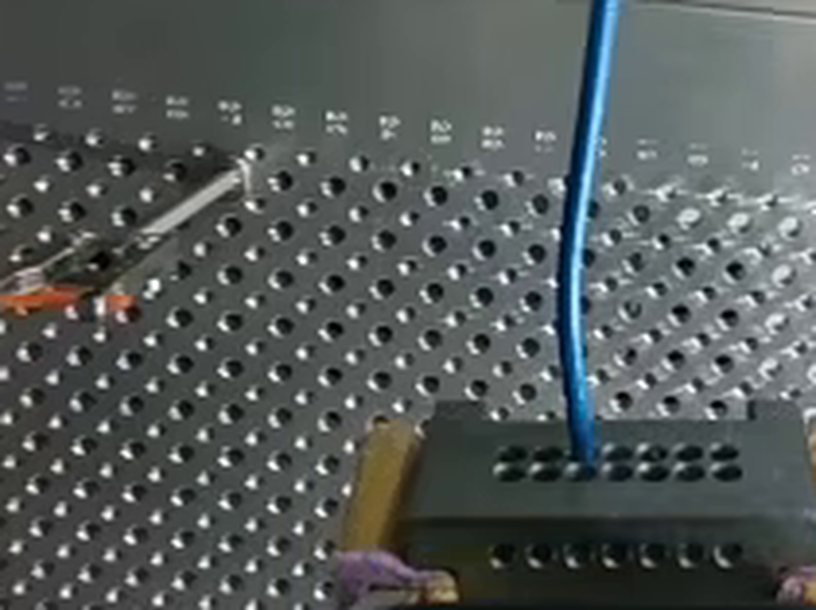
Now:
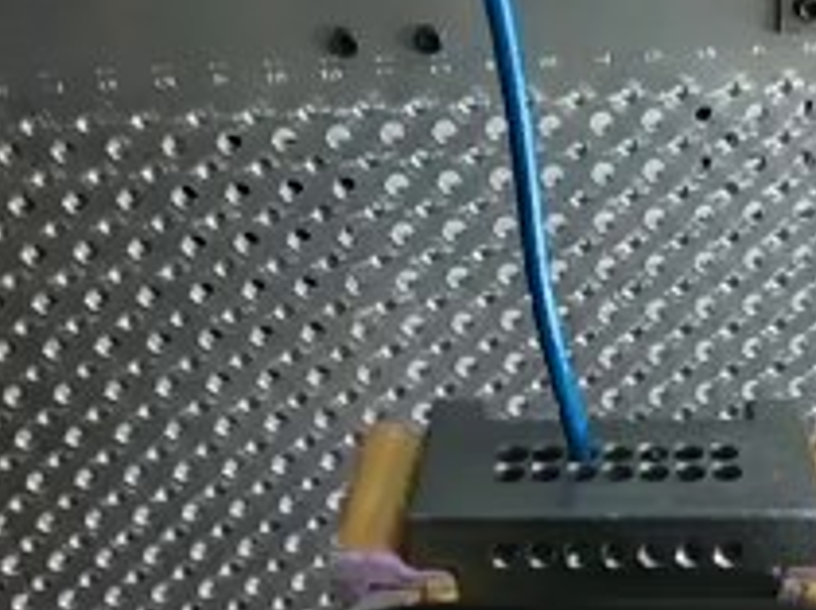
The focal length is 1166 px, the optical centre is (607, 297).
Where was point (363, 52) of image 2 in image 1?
out of view
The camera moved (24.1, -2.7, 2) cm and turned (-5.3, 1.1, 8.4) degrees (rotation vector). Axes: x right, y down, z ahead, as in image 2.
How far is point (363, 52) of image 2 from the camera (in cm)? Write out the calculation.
Same point in image 1: out of view, so can't triangulate
Estimated depth ≈ 43.1 cm
